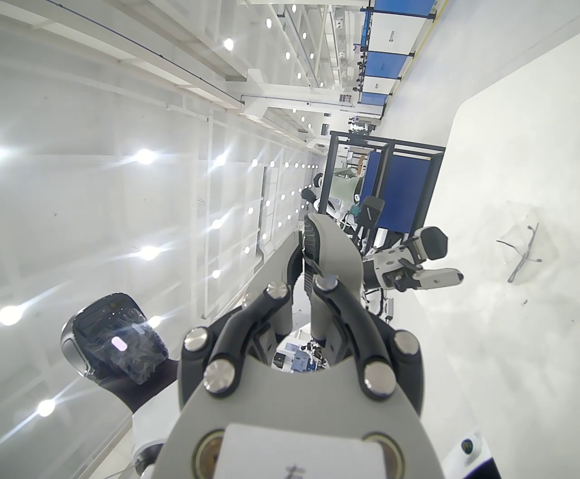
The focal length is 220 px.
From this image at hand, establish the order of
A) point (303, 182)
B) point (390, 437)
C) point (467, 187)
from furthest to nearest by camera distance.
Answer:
point (303, 182), point (467, 187), point (390, 437)

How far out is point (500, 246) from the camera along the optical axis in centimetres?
36.4

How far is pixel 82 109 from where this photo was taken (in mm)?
2306

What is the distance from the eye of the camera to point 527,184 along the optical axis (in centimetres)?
32.6

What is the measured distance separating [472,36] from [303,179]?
5.144m

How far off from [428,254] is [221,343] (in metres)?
0.336

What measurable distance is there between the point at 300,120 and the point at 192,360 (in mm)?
7065

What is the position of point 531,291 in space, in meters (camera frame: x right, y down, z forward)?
(0.325, 0.086, 0.282)

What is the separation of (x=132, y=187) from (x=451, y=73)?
4471 mm

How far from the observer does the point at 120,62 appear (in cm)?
254.3

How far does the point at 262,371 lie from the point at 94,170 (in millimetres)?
3576

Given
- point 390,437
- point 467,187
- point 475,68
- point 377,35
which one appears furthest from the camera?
point 377,35

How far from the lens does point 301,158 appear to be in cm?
678.9

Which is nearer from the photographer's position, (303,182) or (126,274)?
(126,274)

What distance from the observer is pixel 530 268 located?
0.954ft

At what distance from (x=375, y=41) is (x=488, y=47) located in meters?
3.475

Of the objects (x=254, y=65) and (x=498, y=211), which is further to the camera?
(x=254, y=65)

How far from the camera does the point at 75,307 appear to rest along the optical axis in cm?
256.6

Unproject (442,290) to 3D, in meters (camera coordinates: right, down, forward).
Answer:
(0.357, 0.149, 0.523)

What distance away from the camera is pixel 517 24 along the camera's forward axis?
54.28 inches

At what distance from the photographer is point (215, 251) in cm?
498.8

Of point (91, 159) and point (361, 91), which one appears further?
point (361, 91)

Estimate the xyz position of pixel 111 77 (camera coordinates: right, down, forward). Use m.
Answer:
(-2.353, -1.929, 2.504)
